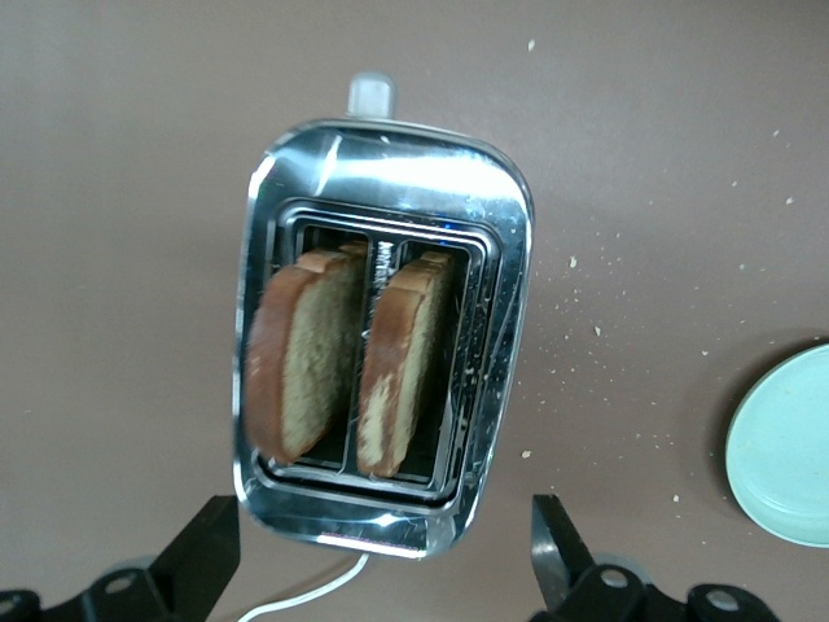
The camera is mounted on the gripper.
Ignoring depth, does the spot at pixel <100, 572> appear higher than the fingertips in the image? No.
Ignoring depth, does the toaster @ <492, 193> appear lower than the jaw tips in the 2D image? No.
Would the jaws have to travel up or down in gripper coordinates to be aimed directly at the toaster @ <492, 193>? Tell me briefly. Move up.
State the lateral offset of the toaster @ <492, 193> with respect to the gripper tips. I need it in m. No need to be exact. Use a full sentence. Relative to the jaws, the side-to-side position of the toaster @ <492, 193> is 0.05 m right.
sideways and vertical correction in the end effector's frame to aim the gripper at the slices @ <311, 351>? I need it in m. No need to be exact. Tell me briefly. You'd move 0.04 m left and 0.04 m up.
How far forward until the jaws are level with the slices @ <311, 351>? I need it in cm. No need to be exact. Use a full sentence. The approach depth from the fingertips to the slices @ <311, 351> is about 9 cm.
